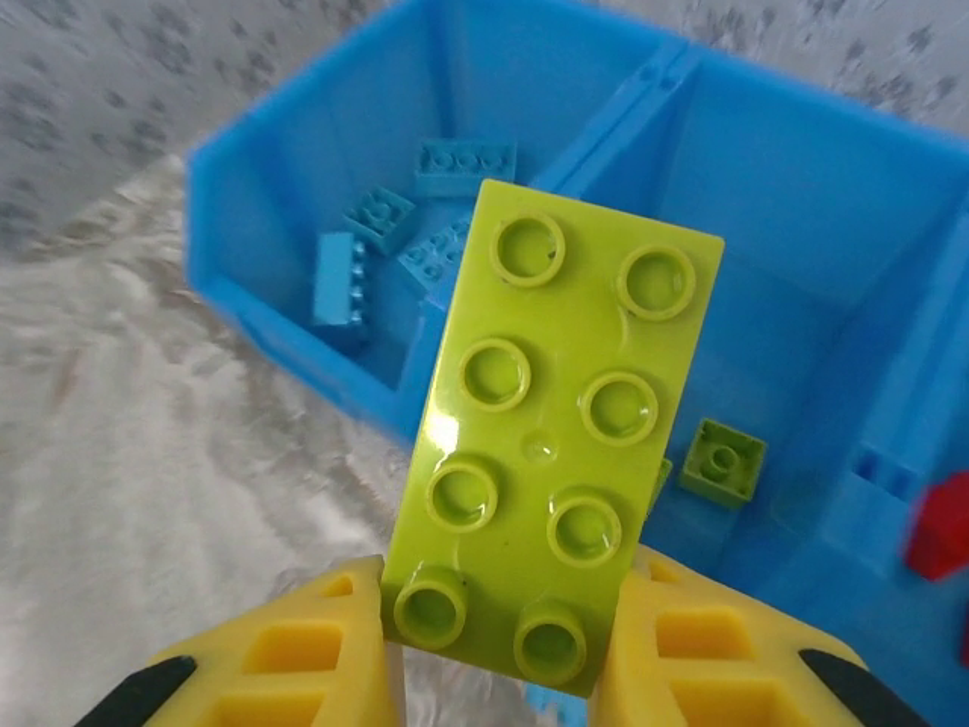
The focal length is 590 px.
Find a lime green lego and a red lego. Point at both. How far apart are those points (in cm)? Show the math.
Lime green lego: at (580, 302), depth ~ 7.6 cm
Red lego: at (936, 553), depth ~ 25.7 cm
Offset across the image ~ 20.7 cm
Depth offset = 25.7 - 7.6 = 18.1 cm
Total distance = sqrt(offset across the image**2 + depth offset**2) = sqrt(20.7**2 + 18.1**2) = 27.5 cm
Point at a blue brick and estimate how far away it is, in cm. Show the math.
Location: (451, 167)
Opposite edges: (417, 168), (515, 168)
Size in pixels = 515 - 417 = 98 px
Physical size ~ 6.5 cm
Depth = focal length * physical size / size in pixels = 590 * 6.5 / 98 = 39.1 cm
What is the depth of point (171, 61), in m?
0.462
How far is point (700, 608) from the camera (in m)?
0.072
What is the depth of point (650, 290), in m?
0.075
